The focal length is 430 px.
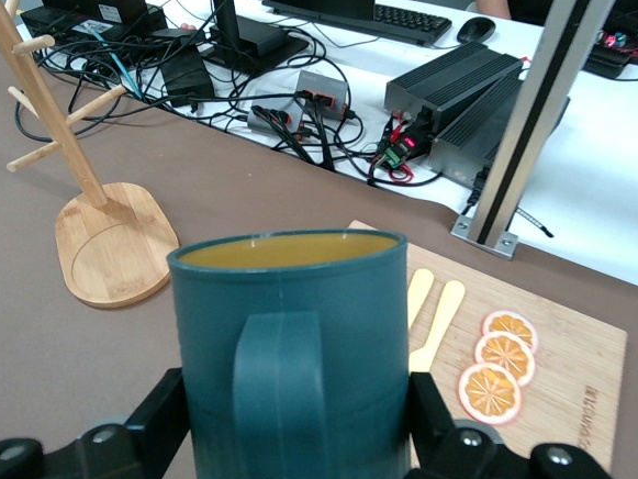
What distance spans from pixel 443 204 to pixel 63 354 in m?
0.49

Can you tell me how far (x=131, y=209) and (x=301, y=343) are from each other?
0.55m

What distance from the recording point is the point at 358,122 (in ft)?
2.42

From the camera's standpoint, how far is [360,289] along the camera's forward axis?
0.367 feet

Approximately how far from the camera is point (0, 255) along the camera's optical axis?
1.790 ft

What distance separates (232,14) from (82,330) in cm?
66.5

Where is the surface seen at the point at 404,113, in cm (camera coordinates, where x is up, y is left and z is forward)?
(21.6, -14.7, 72.8)

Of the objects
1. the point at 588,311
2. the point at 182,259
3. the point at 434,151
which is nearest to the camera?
the point at 182,259

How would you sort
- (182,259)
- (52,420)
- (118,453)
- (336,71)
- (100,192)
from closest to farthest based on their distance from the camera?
(118,453), (182,259), (52,420), (100,192), (336,71)

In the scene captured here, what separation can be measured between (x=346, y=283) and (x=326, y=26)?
1.03 m

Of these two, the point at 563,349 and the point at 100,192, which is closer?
the point at 563,349

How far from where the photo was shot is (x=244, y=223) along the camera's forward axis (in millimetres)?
576

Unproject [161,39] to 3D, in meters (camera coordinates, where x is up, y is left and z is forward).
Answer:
(0.405, 0.317, 0.859)

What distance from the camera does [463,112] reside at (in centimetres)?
66.1

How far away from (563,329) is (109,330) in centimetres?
49.4

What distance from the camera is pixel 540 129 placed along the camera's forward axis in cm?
39.8

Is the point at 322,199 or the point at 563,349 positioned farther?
the point at 322,199

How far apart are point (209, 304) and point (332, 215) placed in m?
0.48

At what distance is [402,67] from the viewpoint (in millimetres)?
873

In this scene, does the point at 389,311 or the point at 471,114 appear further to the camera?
the point at 471,114

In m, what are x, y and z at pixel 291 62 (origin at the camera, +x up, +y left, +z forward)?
(0.371, 0.057, 0.890)

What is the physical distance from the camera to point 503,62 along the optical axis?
30.11 inches

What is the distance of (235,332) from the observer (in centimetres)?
11.0
